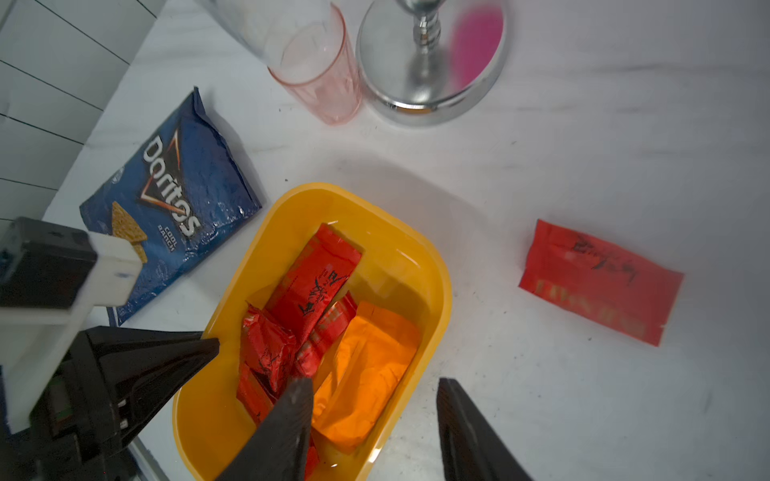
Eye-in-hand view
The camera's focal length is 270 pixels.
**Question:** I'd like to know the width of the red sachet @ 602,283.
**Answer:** 0.056 m

